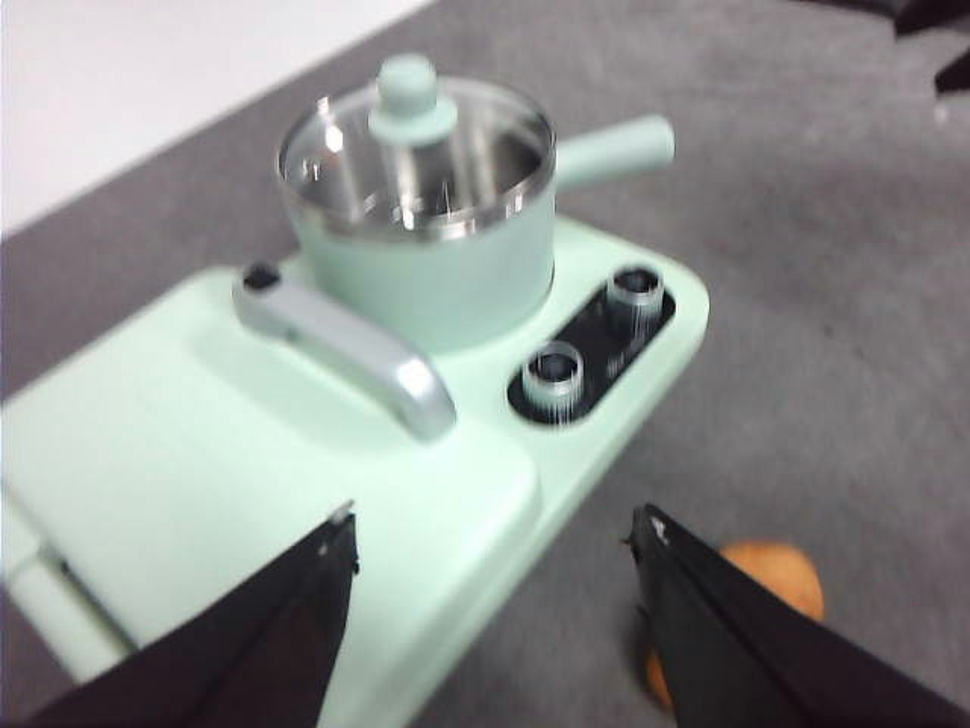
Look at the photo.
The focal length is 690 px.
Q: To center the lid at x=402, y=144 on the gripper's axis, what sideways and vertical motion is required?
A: Left 52 mm, up 52 mm.
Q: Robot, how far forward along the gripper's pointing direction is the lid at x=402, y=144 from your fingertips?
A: 285 mm.
